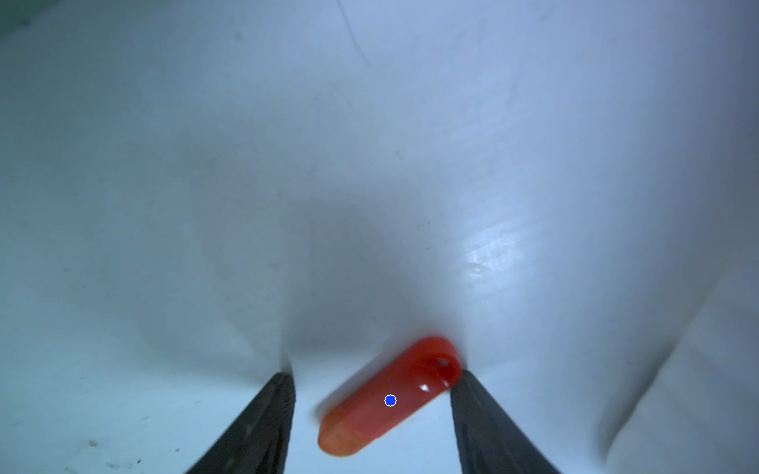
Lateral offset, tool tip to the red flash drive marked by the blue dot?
4 mm to the right

